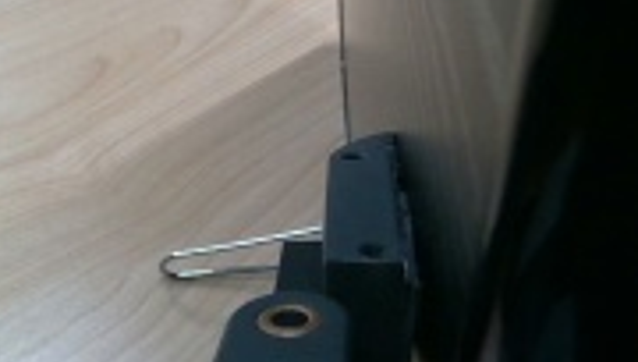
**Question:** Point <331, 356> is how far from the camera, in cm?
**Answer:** 7.0 cm.

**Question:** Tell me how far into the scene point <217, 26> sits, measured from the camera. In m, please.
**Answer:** 0.385 m.

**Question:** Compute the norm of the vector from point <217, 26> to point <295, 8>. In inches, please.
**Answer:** 1.9 in.

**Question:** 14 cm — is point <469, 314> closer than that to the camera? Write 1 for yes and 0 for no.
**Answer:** 1

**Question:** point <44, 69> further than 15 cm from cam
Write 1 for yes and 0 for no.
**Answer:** 1

